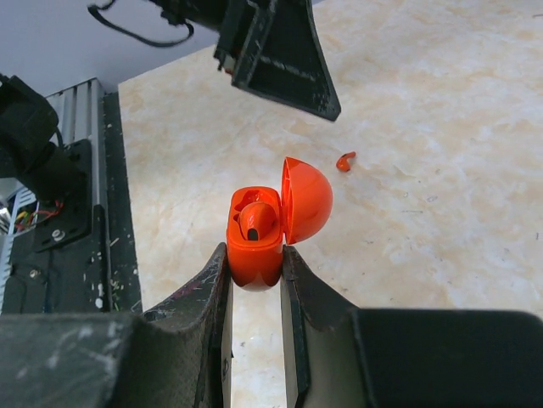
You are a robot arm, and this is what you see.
- Could you figure out which of the surface at x=27, y=32 and the surface at x=195, y=184 is farther away?
A) the surface at x=195, y=184 B) the surface at x=27, y=32
- B
- The surface at x=148, y=143 — depth?
A) 754 mm B) 494 mm
- B
- Pick the nearer of the surface at x=516, y=113 and the surface at x=332, y=88.
A) the surface at x=332, y=88 B) the surface at x=516, y=113
- A
- how far is the surface at x=408, y=144 from the surface at x=199, y=30 in real life
A) 501 mm B) 2117 mm C) 1030 mm D) 4350 mm
- A
- Which object lies further away from the lens, the surface at x=408, y=144 or the surface at x=199, y=30?
A) the surface at x=199, y=30 B) the surface at x=408, y=144
- A
- For the log: distance between the surface at x=148, y=143 and the surface at x=332, y=88?
A) 601 mm B) 342 mm
- B
